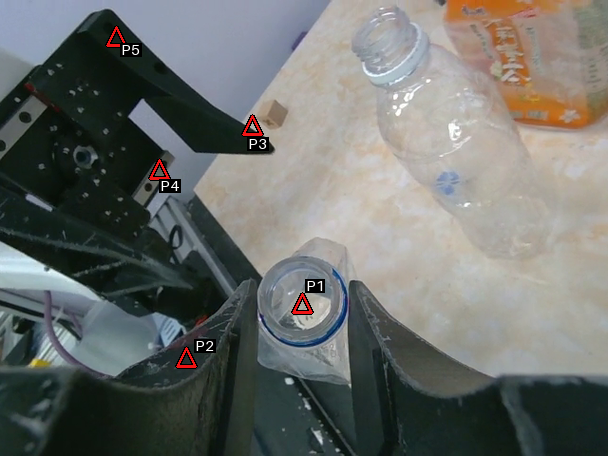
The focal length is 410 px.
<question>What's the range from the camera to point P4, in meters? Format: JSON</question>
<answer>{"value_m": 0.283}</answer>
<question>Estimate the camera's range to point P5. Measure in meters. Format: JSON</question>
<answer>{"value_m": 0.235}</answer>
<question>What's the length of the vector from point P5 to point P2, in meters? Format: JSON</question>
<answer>{"value_m": 0.221}</answer>
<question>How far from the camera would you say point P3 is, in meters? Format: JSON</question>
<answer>{"value_m": 0.697}</answer>
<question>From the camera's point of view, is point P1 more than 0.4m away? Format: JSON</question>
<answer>{"value": false}</answer>
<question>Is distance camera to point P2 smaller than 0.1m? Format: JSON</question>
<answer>{"value": true}</answer>
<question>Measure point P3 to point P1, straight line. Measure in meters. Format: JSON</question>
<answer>{"value_m": 0.586}</answer>
